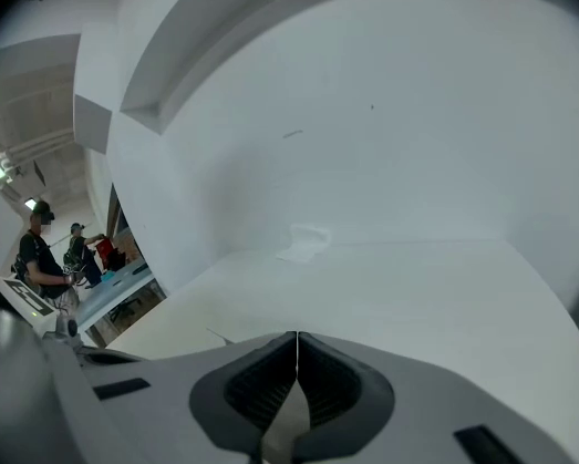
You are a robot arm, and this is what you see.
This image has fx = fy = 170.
Looking at this photo, is the surface at (221, 156) farther from the camera than the surface at (277, 114)?

yep

Order the surface at (259, 101) and the surface at (381, 143) by distance to the camera: which is closest?

the surface at (381, 143)

How much extra distance from the camera does the scrap at (306, 240) have compared with the surface at (430, 251)?

180 mm

How far are the surface at (221, 156) and the scrap at (306, 240) from each other?

352 mm

Tell me the distance from the viewpoint to the surface at (310, 282).

301 mm

The surface at (311, 183) is less than 500 mm from camera, true?

yep

